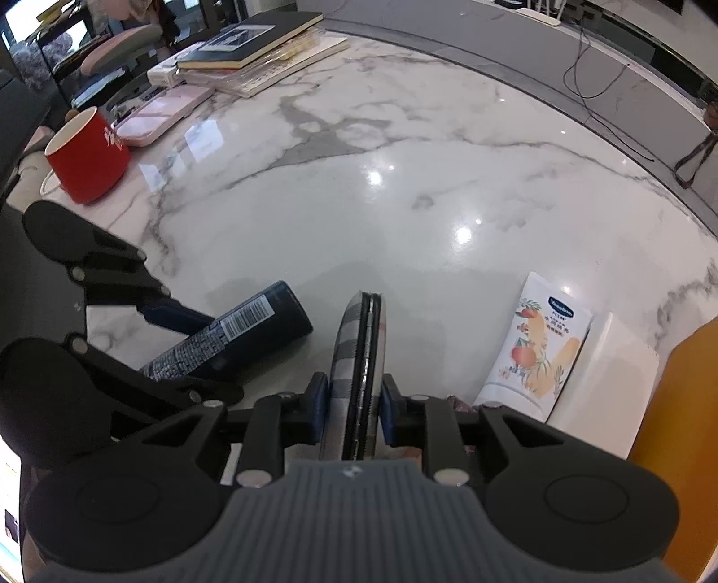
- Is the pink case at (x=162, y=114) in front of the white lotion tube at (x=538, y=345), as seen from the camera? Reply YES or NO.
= NO.
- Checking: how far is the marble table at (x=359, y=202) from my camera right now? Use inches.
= 10.1
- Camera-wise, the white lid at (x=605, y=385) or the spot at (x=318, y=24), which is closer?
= white lid at (x=605, y=385)
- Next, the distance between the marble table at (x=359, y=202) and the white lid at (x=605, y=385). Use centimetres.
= 21.7
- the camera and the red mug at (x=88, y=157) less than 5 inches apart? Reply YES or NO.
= NO.
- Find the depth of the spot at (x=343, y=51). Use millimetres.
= 412
